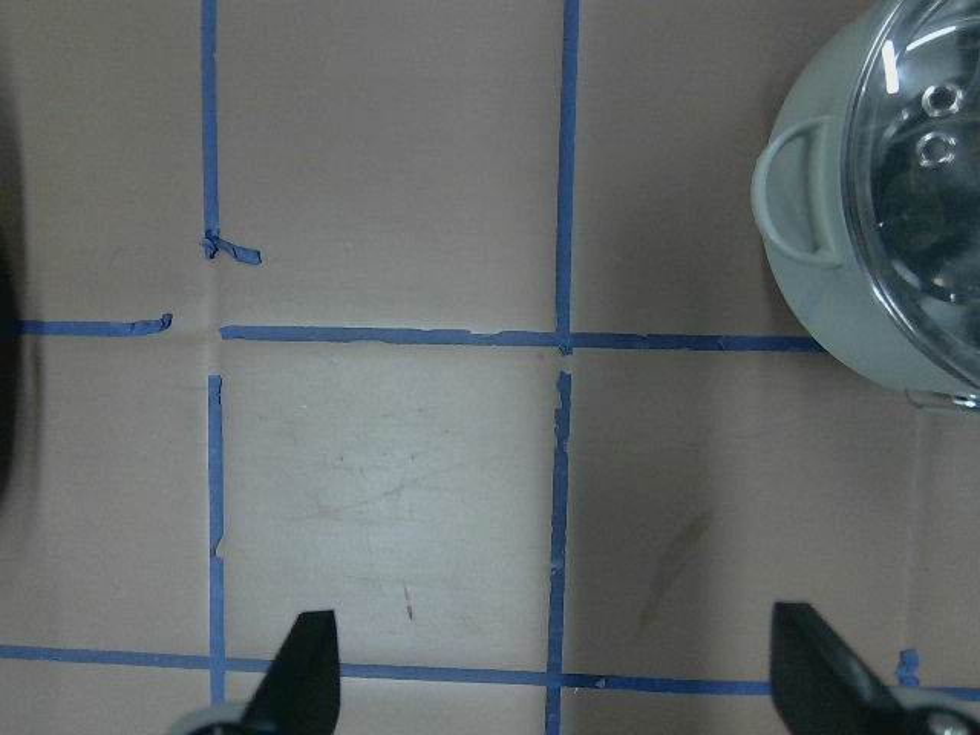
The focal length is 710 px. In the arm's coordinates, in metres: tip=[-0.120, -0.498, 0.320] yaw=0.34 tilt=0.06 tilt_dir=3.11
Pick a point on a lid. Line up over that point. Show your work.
Lid: pixel (913, 130)
Spot straight below the gripper: (539, 414)
Gap right in the picture ≈ 0.181 m
Gap up in the picture ≈ 0.155 m
Picture right, in the arm's axes = (cos(yaw), sin(yaw)) = (cos(0.34), sin(0.34)) = (0.943, 0.333)
Picture up, in the arm's axes = (-sin(yaw), cos(yaw)) = (-0.333, 0.943)
Move = gap right × picture right + gap up × picture up = 0.181 × (0.943, 0.333) + 0.155 × (-0.333, 0.943) = (0.119, 0.206) m
Target = tip + move = (-0.120, -0.498) + (0.119, 0.206) = (-0.001, -0.292) m
Length of the move = √(0.119² + 0.206²) = 0.238 m
Lined up already (within 0.02 m)? 0.238 ≥ 0.02, so no
